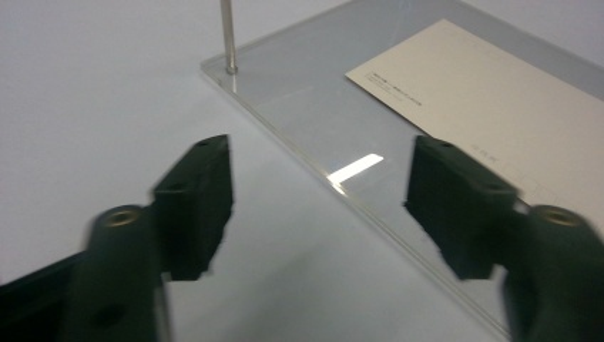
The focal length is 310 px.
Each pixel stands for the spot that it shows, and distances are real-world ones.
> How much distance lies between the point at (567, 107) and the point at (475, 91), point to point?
65mm.
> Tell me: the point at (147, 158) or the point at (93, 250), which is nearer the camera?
The point at (93, 250).
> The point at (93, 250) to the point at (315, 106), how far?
151mm.
